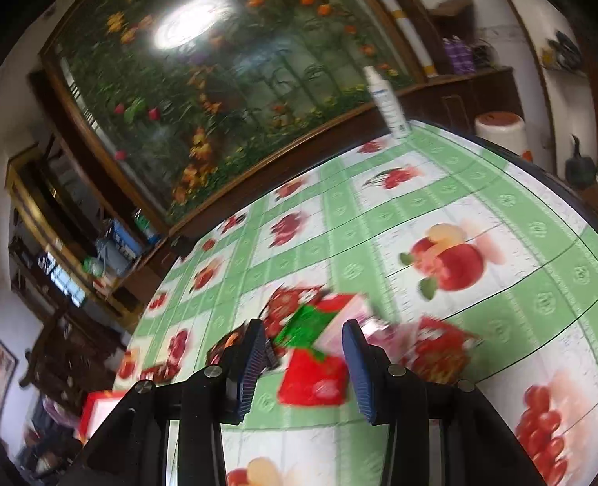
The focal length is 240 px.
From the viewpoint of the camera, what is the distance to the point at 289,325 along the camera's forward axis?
0.681 feet

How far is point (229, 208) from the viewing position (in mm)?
1358

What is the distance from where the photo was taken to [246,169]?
50.64 inches

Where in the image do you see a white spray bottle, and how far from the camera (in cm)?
(389, 102), 42.1 cm

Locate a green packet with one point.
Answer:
(304, 326)

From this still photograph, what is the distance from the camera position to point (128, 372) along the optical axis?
0.36 meters

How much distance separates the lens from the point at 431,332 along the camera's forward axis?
0.457ft

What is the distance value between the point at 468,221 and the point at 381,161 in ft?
0.83

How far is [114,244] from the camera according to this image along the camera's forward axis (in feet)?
4.82

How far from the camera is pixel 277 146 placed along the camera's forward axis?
1235mm

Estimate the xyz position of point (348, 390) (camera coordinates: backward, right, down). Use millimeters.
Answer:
(-157, 38, 112)

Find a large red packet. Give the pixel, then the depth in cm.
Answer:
(314, 377), 16.7 cm

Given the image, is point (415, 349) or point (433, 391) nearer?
point (433, 391)

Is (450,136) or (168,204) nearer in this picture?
(450,136)

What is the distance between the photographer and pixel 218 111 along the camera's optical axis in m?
1.11

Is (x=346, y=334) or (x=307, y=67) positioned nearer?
(x=346, y=334)

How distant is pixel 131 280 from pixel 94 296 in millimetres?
720

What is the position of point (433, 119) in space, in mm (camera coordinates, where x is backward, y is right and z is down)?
(-1049, 728, -697)

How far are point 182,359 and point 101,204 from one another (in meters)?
1.65

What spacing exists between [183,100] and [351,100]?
0.90 m
